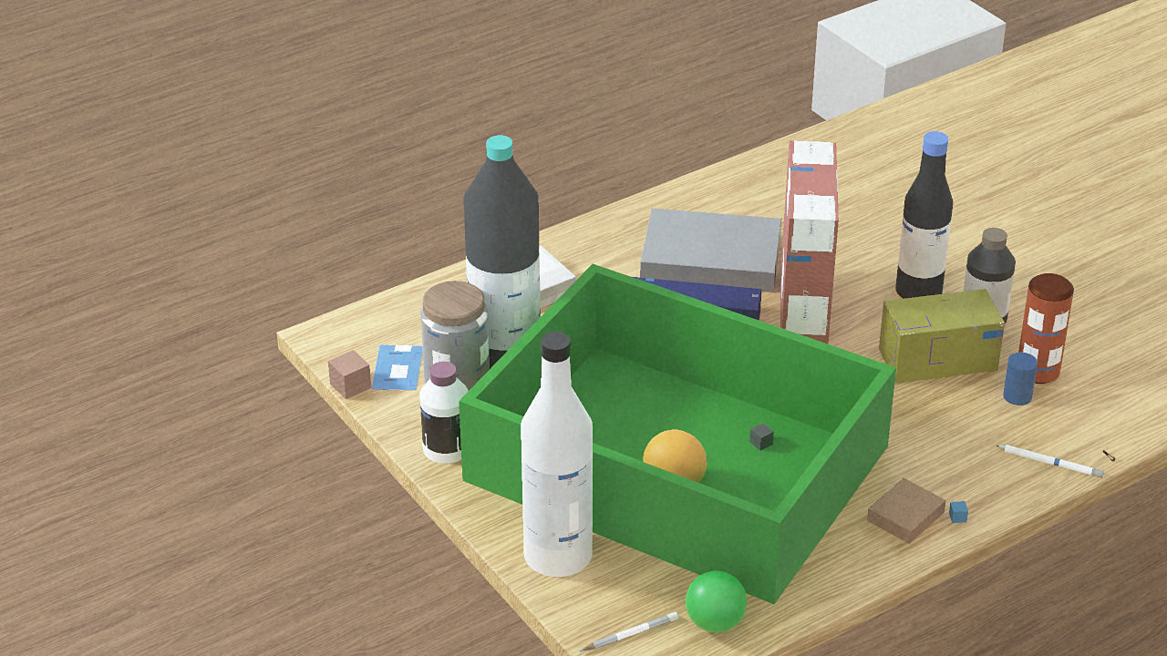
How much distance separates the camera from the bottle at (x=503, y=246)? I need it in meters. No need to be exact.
2.6
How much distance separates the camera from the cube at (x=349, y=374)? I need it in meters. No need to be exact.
2.7
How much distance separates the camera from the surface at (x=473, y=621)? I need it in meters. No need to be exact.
3.4
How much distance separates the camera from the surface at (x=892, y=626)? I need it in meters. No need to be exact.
3.4
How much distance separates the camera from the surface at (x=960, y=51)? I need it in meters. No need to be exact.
4.4
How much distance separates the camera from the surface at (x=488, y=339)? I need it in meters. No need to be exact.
2.7
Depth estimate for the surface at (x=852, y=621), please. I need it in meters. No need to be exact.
2.4
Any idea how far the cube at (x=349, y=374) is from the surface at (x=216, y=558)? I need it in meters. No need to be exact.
0.9
